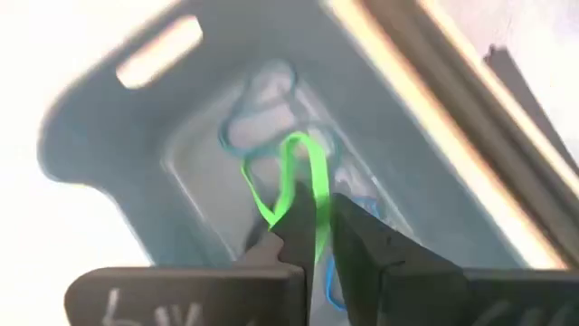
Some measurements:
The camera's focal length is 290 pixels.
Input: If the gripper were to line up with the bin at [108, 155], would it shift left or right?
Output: Left.
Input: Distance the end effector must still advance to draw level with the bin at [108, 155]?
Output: Roughly 5.2 cm.
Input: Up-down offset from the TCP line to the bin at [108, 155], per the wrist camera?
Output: 0.4 cm up.
